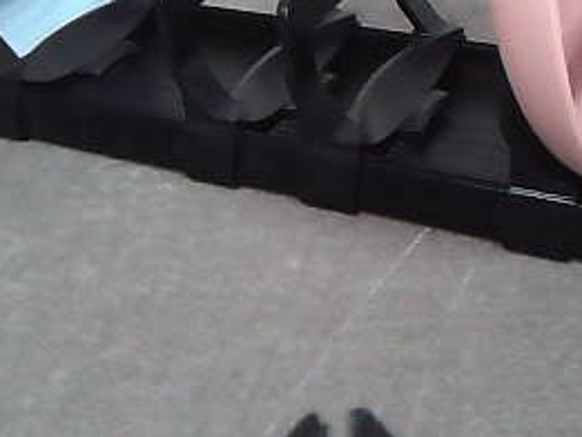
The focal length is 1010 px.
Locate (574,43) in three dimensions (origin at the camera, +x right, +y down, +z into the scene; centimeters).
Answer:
(9.8, -6.0, 34.3)

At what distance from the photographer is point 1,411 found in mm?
306

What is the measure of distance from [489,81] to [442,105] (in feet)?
0.10

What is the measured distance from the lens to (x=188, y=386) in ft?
1.01

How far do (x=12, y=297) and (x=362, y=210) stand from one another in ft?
0.42

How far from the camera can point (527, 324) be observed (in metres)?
0.31

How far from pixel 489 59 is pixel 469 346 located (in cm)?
17.4

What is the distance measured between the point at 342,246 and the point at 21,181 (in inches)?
5.64

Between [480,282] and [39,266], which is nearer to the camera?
[480,282]

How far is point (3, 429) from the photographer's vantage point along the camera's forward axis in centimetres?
30.0

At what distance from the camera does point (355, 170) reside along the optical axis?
364 mm

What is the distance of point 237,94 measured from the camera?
0.41 meters

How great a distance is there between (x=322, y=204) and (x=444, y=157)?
0.180 feet

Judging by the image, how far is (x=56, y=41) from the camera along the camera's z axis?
0.47m

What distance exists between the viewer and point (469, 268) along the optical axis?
1.114 feet

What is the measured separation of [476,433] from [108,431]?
10.5 centimetres

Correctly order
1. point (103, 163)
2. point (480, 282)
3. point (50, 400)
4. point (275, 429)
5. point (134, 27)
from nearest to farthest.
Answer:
point (275, 429), point (50, 400), point (480, 282), point (103, 163), point (134, 27)

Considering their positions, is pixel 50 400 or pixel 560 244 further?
pixel 560 244

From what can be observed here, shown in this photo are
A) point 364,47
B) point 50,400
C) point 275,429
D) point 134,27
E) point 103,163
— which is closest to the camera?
point 275,429

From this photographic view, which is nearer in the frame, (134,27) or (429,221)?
(429,221)

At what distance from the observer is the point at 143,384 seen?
30.9 centimetres

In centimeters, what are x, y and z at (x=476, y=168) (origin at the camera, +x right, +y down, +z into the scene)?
(7.1, -1.9, 38.4)

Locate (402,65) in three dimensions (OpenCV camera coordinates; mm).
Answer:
(46, -63, 416)
